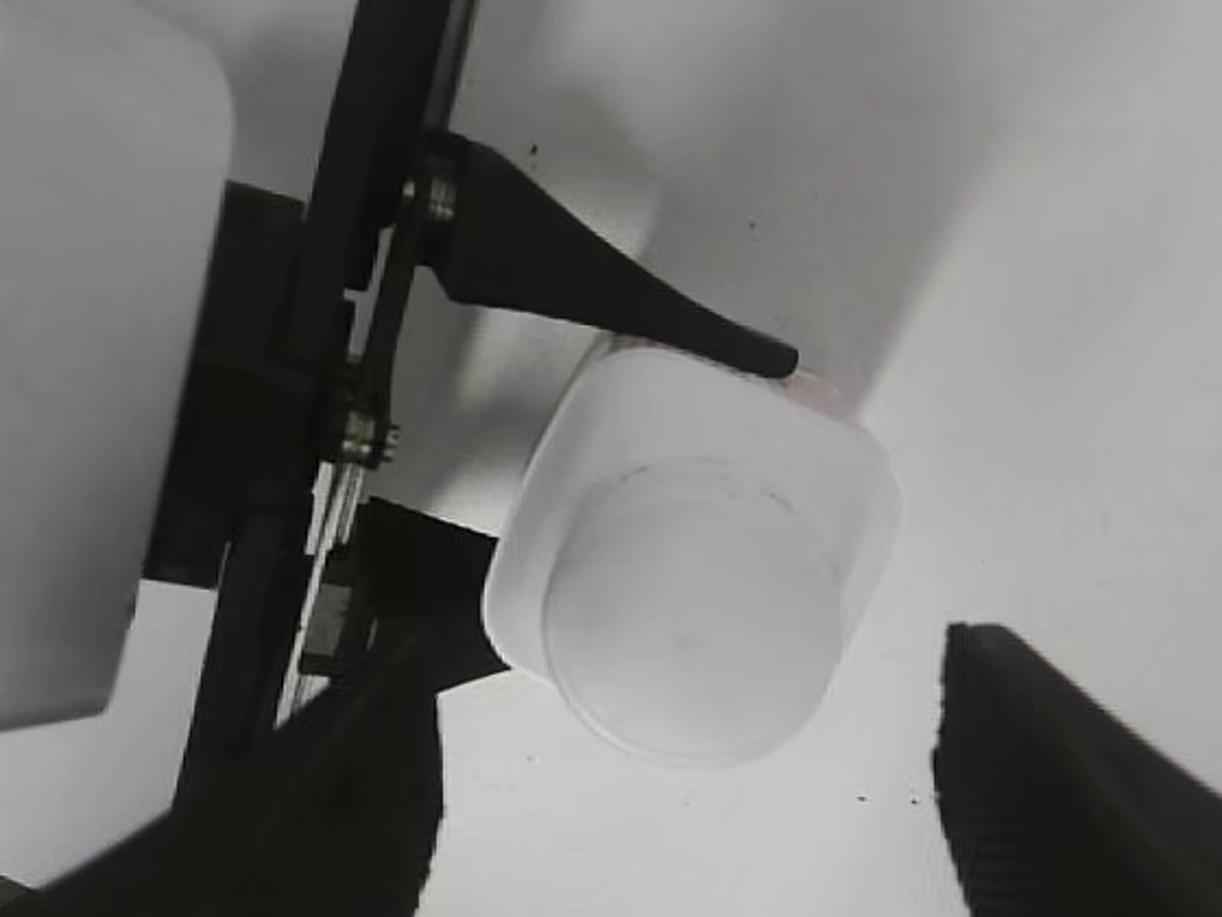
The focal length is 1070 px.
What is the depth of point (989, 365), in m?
0.25
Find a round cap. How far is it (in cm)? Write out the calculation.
Pixel: (692, 614)
Edge pixels: (693, 463), (693, 763)
Apparent size = 763 − 463 = 300 px
Physical size ≈ 3.9 cm
Depth = focal length × physical size / apparent size = 1070 × 3.9 / 300 = 13.9 cm
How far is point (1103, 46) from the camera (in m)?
0.23
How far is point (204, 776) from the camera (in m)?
0.19
